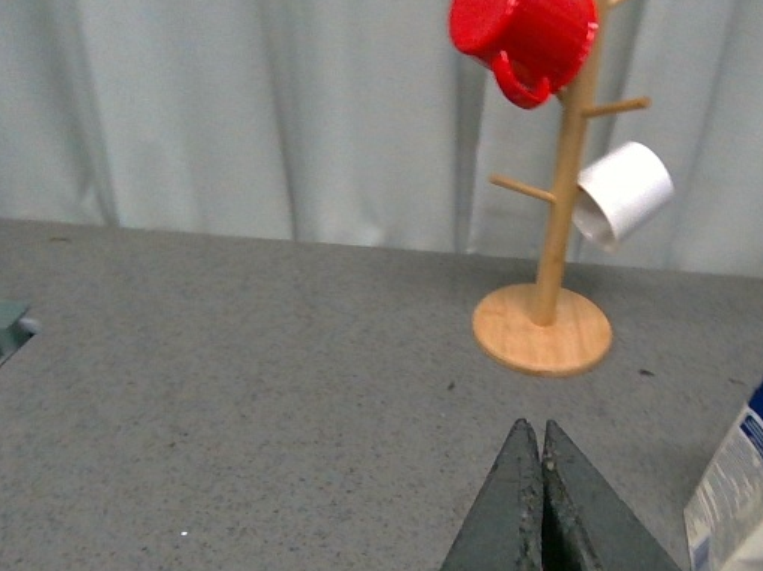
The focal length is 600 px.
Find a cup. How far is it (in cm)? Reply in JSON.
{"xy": [627, 184], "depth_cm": 47.8}
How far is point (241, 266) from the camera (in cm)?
63.3
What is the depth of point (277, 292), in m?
0.599
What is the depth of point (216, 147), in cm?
62.3
